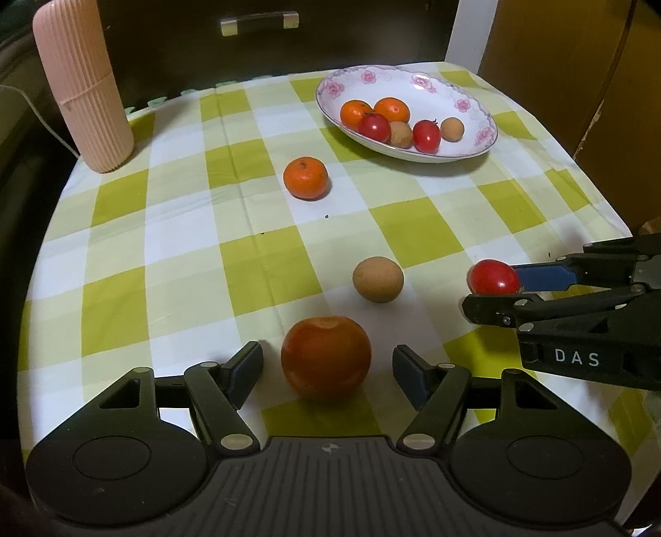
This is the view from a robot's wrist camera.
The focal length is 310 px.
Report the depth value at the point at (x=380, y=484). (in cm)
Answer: approximately 4.8 cm
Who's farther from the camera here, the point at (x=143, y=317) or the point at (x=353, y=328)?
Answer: the point at (x=143, y=317)
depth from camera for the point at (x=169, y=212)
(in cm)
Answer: approximately 21.0 cm
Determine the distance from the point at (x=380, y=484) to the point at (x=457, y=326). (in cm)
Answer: approximately 15.2 cm
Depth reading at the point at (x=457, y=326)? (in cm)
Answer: approximately 18.2 cm
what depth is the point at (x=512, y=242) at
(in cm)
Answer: approximately 22.0 cm
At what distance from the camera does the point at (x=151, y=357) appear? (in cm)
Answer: approximately 15.5 cm
